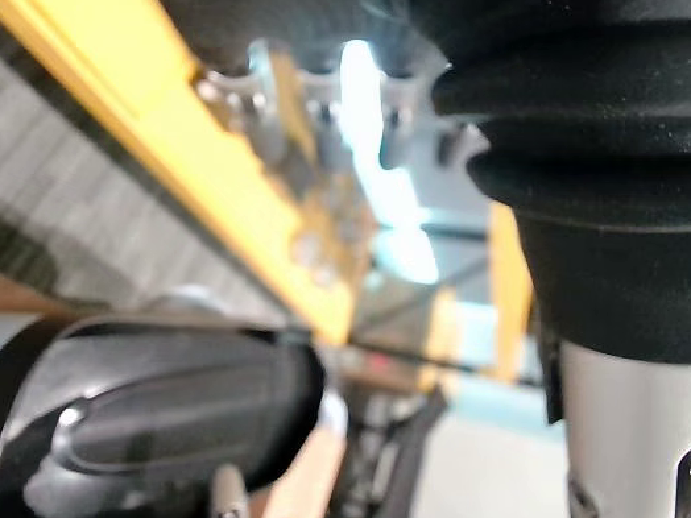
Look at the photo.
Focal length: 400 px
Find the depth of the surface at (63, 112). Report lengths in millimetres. 626 millimetres
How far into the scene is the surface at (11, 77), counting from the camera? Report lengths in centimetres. 55.4 centimetres
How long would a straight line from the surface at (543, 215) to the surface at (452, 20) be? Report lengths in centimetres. 3.7 centimetres
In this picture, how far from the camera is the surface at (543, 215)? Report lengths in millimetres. 74 millimetres
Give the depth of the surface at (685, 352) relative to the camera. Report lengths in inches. 3.6 inches
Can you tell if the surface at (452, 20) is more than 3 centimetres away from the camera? yes
